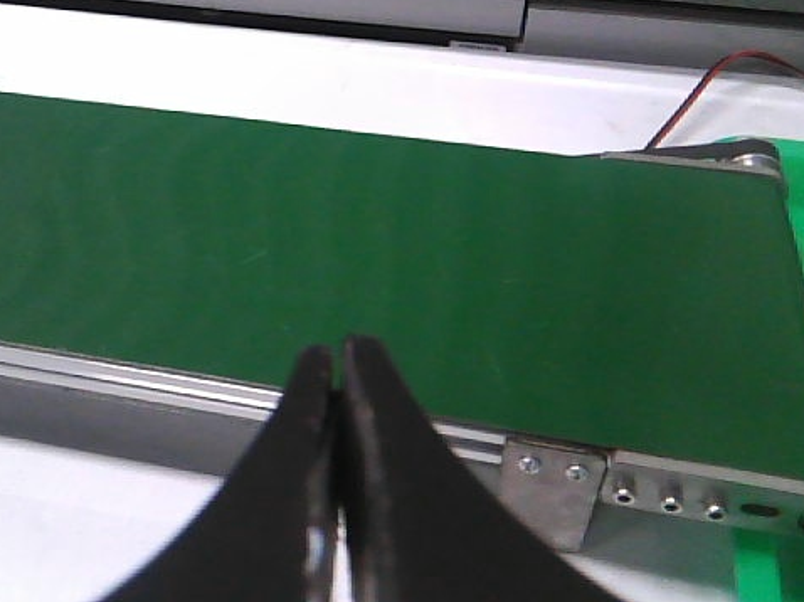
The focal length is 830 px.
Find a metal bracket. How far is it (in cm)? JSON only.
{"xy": [549, 481], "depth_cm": 29.0}
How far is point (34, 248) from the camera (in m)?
0.357
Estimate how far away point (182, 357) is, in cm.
31.3
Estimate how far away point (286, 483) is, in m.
0.078
